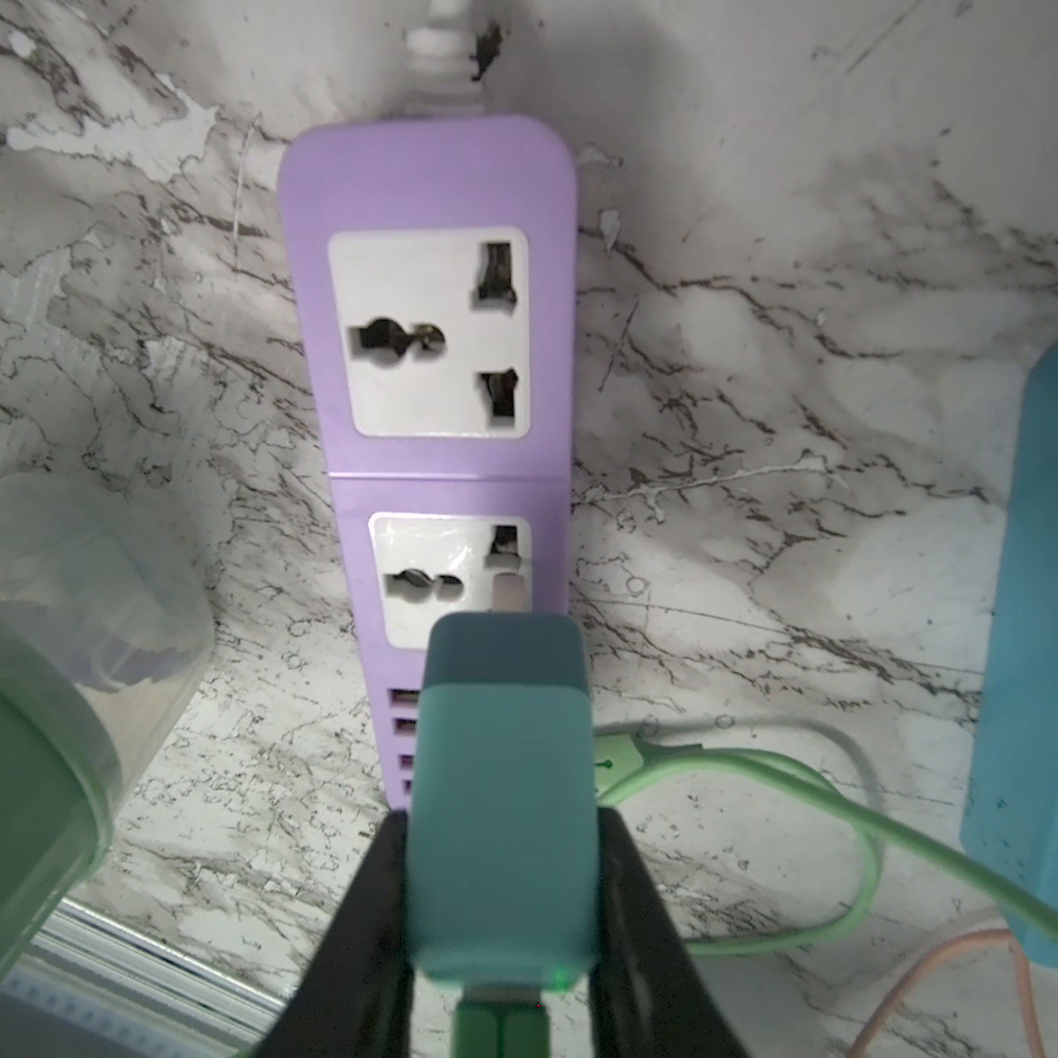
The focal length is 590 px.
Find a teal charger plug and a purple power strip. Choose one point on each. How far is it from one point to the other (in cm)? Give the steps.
Teal charger plug: at (500, 857), depth: about 7.7 cm
Purple power strip: at (447, 174), depth: about 9.0 cm
Gap in the image plane: about 9.0 cm
Depth gap = 9.0 - 7.7 = 1.3 cm
Total distance = sqrt(gap in the image plane^2 + depth gap^2) = sqrt(9.0^2 + 1.3^2) = 9.1 cm
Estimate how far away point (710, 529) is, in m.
0.147
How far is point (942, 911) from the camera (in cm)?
20.4
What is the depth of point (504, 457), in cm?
11.3
